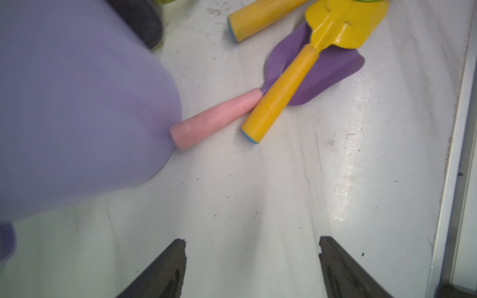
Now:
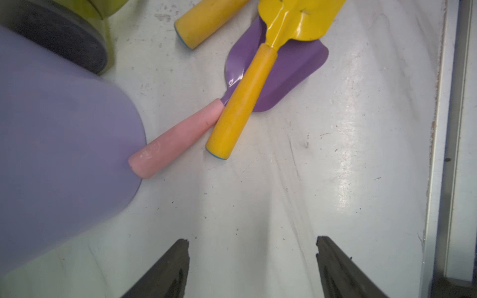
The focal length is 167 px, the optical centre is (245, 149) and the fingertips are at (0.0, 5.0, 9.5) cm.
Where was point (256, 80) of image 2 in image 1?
[297, 74]
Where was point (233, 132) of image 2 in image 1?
[269, 119]
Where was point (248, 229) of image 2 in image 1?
[267, 214]
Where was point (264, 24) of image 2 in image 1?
[309, 29]
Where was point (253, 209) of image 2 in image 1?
[274, 195]
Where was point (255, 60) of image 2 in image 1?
[298, 57]
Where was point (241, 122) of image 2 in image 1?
[277, 111]
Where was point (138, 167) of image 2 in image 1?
[178, 137]
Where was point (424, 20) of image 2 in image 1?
[449, 47]
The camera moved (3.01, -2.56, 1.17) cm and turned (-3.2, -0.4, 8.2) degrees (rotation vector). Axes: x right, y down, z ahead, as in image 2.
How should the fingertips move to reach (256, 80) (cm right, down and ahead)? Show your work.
Match in image 1: (297, 74)
Lens distortion: small
Corrected for the turn = (297, 74) rotated by (3.2, 0.4, -8.2) degrees = (288, 55)
Parallax in x = 288 − 256 = 32 px
Pixels from centre = 288 − 245 = 43 px
Depth = (focal length × move right − pixels from centre × move ahead) ÷ parallax = (167 × 3.01 − 43 × 1.17) ÷ 32 = (502.67 − 50.31) ÷ 32 = 452.36 ÷ 32 = 14.1 cm
Right of the camera ≈ 0.9 cm
Down from the camera ≈ -5.6 cm
Offset = (right, down, depth) − fingertips = (0.9, -5.6, 14.1) − (0.0, 5.0, 9.5) = (0.9, -10.6, 4.6) cm
Between the fingers? no
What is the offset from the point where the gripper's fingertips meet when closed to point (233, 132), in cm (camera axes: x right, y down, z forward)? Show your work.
Match in image 1: (269, 119)
Lens distortion: small
Corrected for the turn = (269, 119) rotated by (3.2, 0.4, -8.2) degrees = (265, 106)
Parallax in x = 265 − 233 = 32 px
Pixels from centre = 265 − 245 = 20 px
Depth = (focal length × move right − pixels from centre × move ahead) ÷ parallax = (167 × 3.01 − 20 × 1.17) ÷ 32 = (502.67 − 23.4) ÷ 32 = 479.27 ÷ 32 = 15.0 cm
Right of the camera = (x − centre x) × depth ÷ focal length = (233 − 245) × 15.0 ÷ 167 = -1.1 cm
Down from the camera = (y − centre y) × depth ÷ focal length = (132 − 149) × 15.0 ÷ 167 = -1.5 cm
Offset = (right, down, depth) − fingertips = (-1.1, -1.5, 15.0) − (0.0, 5.0, 9.5) = (-1.1, -6.5, 5.5) cm
Between the fingers? no
